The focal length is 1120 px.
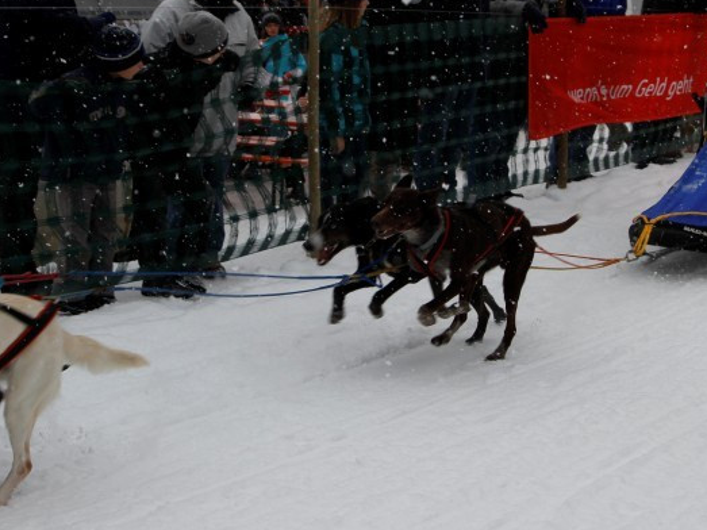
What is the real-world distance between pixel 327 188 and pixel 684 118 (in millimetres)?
4491

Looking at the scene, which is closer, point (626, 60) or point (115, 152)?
point (115, 152)

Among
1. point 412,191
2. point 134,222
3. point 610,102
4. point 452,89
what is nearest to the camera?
point 412,191

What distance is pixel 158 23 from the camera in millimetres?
6147

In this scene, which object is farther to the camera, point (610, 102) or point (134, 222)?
point (610, 102)

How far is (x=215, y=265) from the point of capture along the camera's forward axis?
6.24 m

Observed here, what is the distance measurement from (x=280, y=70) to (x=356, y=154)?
2.43ft

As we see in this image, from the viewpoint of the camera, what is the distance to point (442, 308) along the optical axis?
5262 millimetres

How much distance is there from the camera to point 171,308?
6023 mm

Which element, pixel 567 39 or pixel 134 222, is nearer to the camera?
pixel 134 222

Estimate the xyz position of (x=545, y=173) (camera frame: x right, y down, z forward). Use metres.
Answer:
(1.51, -0.72, 8.75)

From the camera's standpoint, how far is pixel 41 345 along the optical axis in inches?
146

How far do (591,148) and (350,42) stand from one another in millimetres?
3276

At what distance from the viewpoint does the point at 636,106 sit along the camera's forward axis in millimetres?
9098

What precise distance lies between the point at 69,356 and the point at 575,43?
5537 millimetres

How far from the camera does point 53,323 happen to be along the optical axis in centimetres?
377

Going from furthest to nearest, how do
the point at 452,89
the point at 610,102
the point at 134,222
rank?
the point at 610,102
the point at 452,89
the point at 134,222

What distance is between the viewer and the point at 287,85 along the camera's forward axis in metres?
6.69

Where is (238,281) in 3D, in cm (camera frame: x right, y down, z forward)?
(-67, 10, 653)

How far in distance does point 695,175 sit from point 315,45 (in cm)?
248

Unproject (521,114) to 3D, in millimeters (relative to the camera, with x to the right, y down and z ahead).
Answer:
(1225, -1103, 8119)

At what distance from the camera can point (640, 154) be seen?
9625 mm

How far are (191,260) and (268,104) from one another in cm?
109
